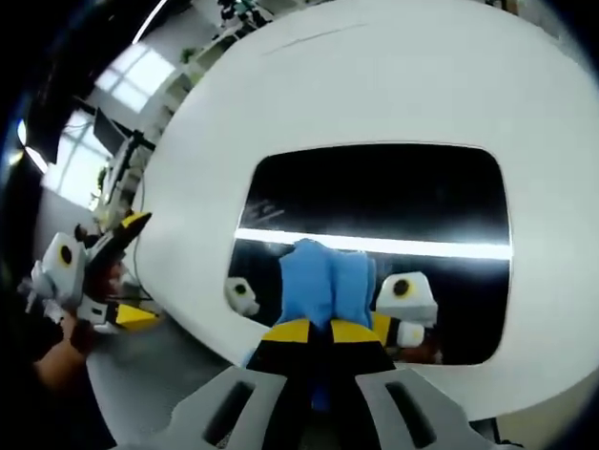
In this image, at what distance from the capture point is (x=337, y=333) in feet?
0.28

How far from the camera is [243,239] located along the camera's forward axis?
7.40 inches

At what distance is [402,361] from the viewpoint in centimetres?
9.6

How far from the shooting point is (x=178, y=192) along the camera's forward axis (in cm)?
31.2

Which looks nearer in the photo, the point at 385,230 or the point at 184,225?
the point at 385,230

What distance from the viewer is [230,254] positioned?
0.656 feet

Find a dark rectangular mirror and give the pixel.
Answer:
(395, 193)

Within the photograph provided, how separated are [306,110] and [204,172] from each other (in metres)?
0.18

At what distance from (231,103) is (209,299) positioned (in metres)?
0.35

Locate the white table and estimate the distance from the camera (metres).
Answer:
(395,82), 0.168 metres

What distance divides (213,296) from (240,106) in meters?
0.31

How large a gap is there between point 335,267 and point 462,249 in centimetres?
8.5

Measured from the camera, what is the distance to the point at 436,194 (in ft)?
0.38

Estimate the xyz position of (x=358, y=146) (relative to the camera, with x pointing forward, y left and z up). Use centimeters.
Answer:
(15.8, -5.0, 6.7)

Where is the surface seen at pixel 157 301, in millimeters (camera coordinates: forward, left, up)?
(262, 243, -127)

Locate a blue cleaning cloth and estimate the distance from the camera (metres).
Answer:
(326, 285), 0.109 metres

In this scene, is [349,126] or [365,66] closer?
[349,126]

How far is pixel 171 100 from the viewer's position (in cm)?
343.7

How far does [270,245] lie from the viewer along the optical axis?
0.17 meters

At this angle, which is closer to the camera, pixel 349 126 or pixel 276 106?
pixel 349 126
